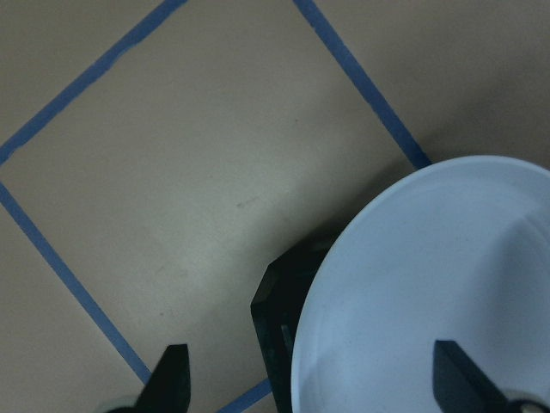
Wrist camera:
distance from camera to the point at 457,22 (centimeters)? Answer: 23.7 cm
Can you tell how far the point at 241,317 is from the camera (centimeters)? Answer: 27.0 cm
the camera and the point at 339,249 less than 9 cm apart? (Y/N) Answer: N
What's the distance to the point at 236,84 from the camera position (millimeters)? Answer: 253 mm
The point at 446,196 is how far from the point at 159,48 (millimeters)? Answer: 195 mm
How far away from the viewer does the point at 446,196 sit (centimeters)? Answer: 20.6 cm
